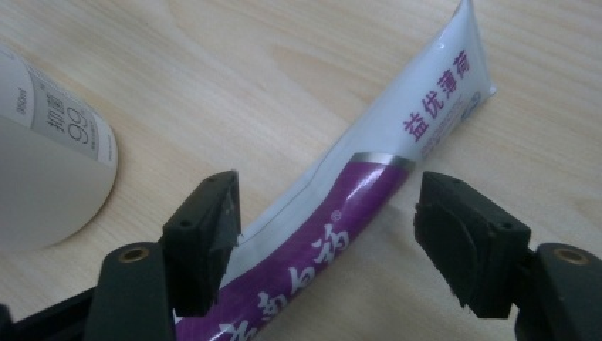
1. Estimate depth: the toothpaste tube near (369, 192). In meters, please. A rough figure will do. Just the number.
0.11
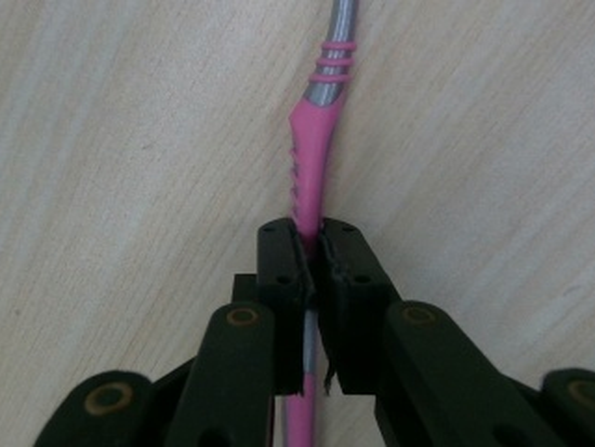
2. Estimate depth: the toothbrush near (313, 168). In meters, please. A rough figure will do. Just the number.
0.09
